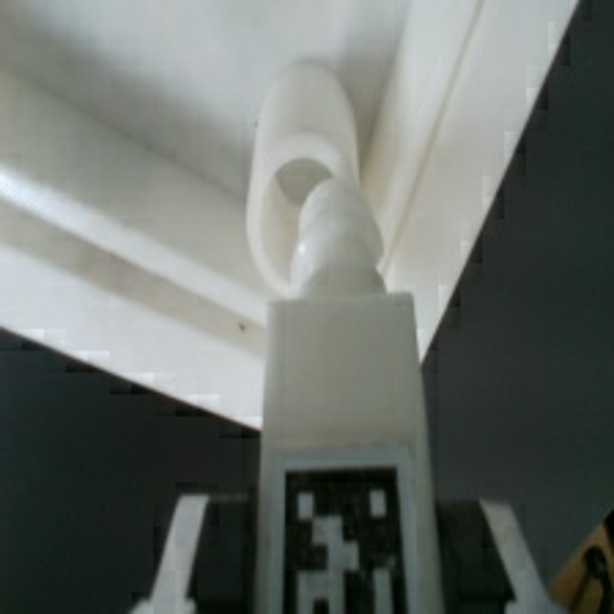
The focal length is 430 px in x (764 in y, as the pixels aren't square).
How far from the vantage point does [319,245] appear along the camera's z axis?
9.2 cm

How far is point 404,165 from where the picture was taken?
120 millimetres

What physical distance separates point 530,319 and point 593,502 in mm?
91

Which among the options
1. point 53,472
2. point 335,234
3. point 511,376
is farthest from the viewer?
point 53,472

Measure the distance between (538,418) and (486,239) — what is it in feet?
0.227

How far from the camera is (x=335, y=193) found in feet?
0.317

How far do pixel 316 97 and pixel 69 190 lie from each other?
0.246 ft

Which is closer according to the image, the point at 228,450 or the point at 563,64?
the point at 563,64

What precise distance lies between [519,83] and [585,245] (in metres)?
0.077

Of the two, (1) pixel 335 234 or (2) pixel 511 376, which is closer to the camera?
(1) pixel 335 234

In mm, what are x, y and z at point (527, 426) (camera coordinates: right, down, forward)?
(101, 33, 203)

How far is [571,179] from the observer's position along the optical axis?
0.154 meters

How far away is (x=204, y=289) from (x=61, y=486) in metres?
0.136

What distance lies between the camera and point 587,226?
162 mm

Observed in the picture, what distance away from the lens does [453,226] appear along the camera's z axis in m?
0.127

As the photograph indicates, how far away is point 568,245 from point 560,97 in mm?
38

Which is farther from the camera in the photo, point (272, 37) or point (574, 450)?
point (574, 450)

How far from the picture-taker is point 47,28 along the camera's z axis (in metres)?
0.134

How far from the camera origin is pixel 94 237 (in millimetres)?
131

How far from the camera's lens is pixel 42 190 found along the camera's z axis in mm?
127

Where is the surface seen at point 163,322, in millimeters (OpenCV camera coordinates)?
(-50, 4, 145)

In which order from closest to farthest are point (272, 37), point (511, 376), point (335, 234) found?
point (335, 234)
point (272, 37)
point (511, 376)

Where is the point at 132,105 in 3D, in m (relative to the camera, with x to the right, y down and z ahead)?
(-0.059, -0.037, 0.144)
